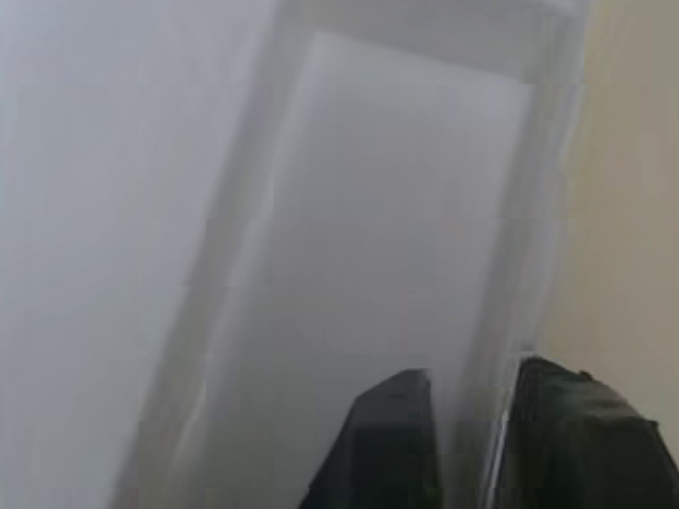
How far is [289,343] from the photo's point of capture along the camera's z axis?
107mm

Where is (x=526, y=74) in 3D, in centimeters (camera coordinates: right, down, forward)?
(2.7, -2.6, 12.2)

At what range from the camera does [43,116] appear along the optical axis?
12.0 centimetres

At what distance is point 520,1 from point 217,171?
0.170ft

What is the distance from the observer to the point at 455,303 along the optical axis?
0.109 meters

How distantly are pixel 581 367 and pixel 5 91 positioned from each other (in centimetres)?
8.6

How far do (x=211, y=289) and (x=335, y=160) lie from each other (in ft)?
0.081

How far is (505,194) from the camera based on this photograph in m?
0.116

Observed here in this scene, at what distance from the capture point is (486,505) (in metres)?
0.096

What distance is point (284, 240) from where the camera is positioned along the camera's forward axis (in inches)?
4.46

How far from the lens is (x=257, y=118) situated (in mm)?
120

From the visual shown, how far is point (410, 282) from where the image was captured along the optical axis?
11.1cm

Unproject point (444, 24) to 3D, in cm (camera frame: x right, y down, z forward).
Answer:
(1.6, -3.4, 12.5)

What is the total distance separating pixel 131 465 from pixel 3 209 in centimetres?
3.9

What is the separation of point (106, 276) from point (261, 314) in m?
0.021

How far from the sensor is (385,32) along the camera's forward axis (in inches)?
4.91

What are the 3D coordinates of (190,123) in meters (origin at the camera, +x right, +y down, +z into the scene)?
(-0.021, -0.018, 0.120)
